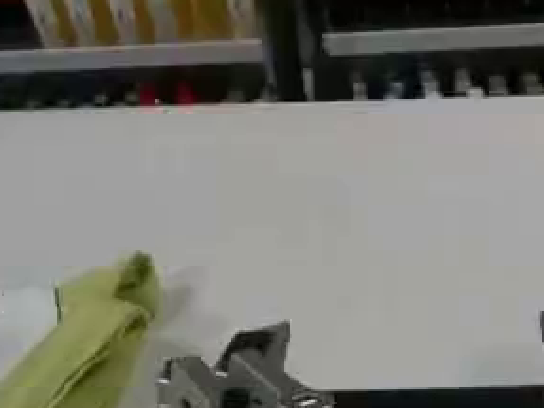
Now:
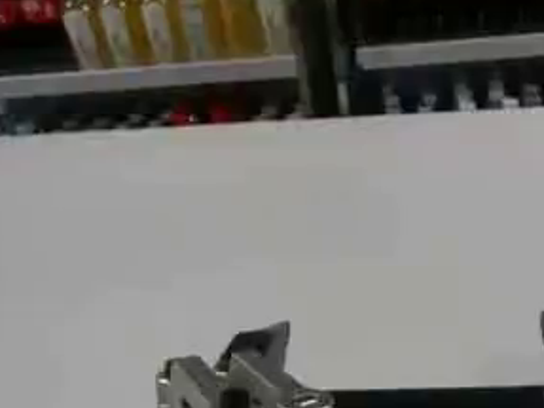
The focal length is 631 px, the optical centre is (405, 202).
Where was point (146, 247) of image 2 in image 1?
[99, 226]
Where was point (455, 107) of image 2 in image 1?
[422, 95]
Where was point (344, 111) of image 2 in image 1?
[310, 96]
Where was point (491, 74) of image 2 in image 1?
[458, 64]
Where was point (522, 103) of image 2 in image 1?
[488, 93]
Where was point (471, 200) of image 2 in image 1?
[422, 185]
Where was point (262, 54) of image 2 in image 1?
[227, 37]
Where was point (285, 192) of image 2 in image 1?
[240, 174]
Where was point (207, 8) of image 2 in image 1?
out of view
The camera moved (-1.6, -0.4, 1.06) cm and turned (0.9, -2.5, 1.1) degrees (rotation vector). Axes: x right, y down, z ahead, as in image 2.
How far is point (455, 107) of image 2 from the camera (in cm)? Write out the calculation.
Match in image 1: (422, 95)
Lens distortion: small
Without the rotation = (422, 95) rotated by (-0.9, 2.5, -1.1) degrees = (448, 104)
Parallax in x = 448 - 455 = -7 px, too small to triangulate
Depth by eye ≈ 125.2 cm
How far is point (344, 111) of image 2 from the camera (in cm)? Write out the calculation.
Match in image 1: (310, 96)
Lens distortion: small
Without the rotation = (310, 96) rotated by (-0.9, 2.5, -1.1) degrees = (336, 108)
Parallax in x = 336 - 344 = -8 px, too small to triangulate
Depth by eye ≈ 111.1 cm
